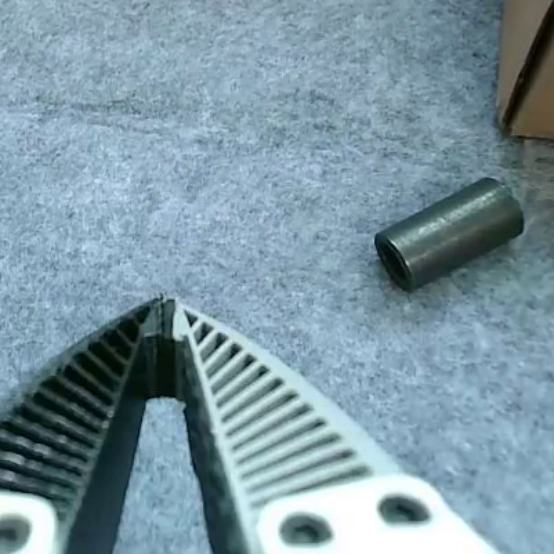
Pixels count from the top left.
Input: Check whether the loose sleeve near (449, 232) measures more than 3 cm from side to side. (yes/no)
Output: No.
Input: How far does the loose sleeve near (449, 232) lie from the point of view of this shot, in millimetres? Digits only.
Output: 158
